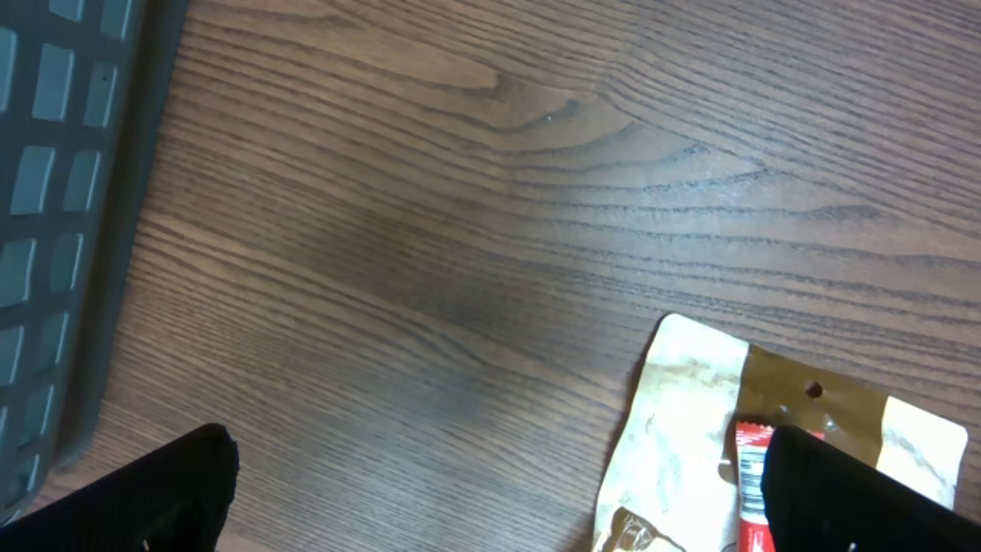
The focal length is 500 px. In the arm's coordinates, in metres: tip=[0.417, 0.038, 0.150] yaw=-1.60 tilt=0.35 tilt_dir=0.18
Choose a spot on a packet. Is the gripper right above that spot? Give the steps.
Packet: at (716, 382)
Spot straight below the gripper: (516, 310)
Offset right in the picture ≈ 0.097 m
Offset up in the picture ≈ -0.033 m
Picture right, in the arm's axes = (cos(yaw), sin(yaw)) = (cos(-1.60), sin(-1.60)) = (-0.029, -1.000)
Picture up, in the arm's axes = (-sin(yaw), cos(yaw)) = (1.000, -0.029)
Move = offset right × picture right + offset up × picture up = 0.097 × (-0.029, -1.000) + (-0.033) × (1.000, -0.029) = (-0.036, -0.096) m
New position = tip + move = (0.417, 0.038) + (-0.036, -0.096) = (0.381, -0.058) m
Length of the move = √((-0.036)² + (-0.096)²) = 0.103 m
Lined up (within 0.02 m)? 0.103 ≥ 0.02, so no
